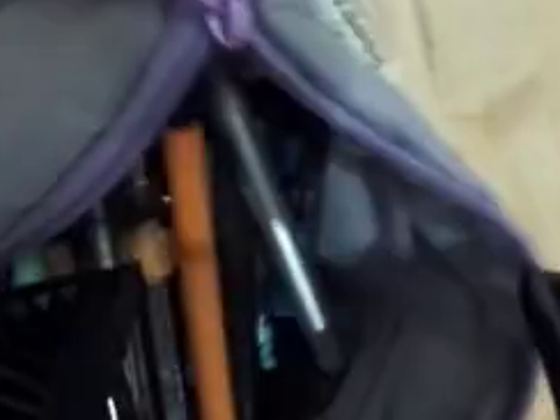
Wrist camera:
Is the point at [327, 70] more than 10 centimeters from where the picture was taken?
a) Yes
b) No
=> a
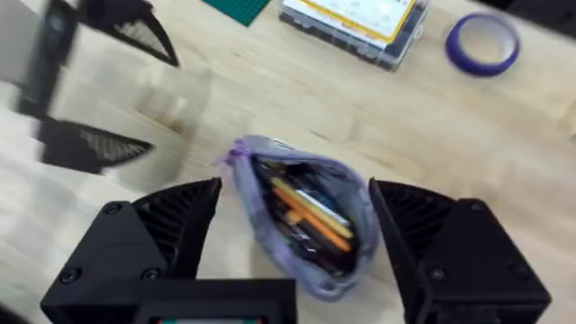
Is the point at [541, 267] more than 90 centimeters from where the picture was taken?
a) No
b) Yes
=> a
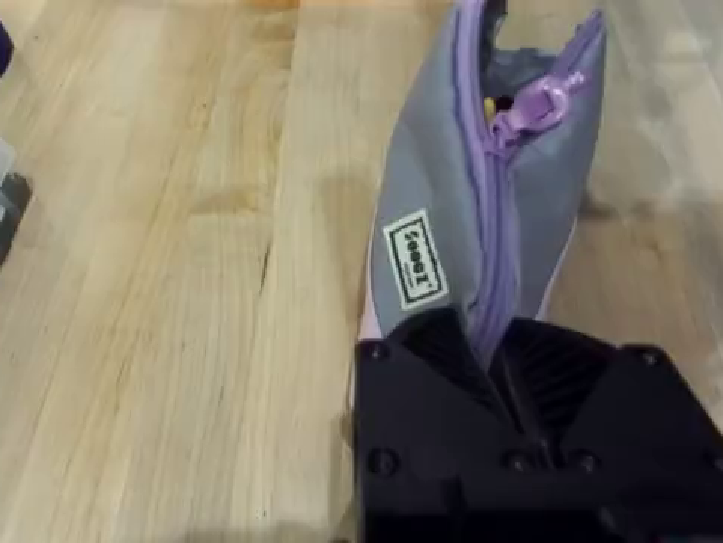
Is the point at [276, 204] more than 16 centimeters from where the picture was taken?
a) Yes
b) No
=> a
